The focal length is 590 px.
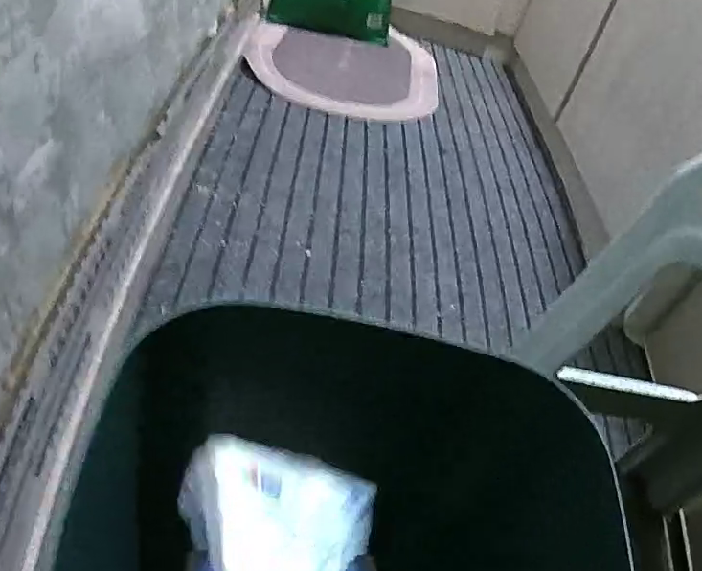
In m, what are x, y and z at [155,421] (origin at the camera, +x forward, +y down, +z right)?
(0.263, 0.063, -0.093)

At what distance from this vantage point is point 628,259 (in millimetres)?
292

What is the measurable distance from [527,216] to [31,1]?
79.6cm

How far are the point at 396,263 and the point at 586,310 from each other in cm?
43.7

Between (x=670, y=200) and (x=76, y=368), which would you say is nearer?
(x=670, y=200)

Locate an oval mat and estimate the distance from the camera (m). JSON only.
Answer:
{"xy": [343, 64], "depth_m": 1.146}

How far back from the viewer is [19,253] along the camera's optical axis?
0.33 metres

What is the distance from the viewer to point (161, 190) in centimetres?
64.3

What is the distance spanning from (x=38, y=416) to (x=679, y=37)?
34.72 inches

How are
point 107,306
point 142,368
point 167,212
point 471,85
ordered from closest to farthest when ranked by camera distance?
point 142,368 < point 107,306 < point 167,212 < point 471,85

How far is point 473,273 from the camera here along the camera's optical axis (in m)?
0.78

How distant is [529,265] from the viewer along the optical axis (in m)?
0.83

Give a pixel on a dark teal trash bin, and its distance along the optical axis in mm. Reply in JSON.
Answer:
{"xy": [486, 457], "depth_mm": 303}

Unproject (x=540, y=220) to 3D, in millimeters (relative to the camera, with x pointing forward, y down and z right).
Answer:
(926, -115, 307)

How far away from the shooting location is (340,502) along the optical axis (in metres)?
0.12

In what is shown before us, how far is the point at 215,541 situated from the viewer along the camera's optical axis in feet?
0.33

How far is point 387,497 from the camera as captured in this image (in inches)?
13.64

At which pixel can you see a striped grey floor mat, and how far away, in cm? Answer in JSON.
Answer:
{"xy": [362, 189], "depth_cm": 84.3}

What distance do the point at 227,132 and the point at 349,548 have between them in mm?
826
